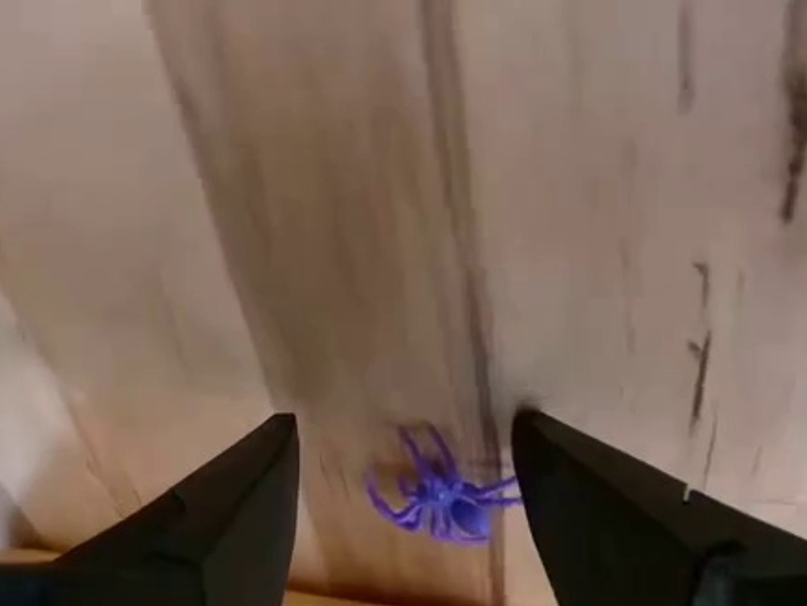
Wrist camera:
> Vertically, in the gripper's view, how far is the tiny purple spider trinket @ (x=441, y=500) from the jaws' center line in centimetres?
down: 1.9
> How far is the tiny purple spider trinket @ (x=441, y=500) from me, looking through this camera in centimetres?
12.2
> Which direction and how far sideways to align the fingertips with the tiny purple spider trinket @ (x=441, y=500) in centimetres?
right: 0.6
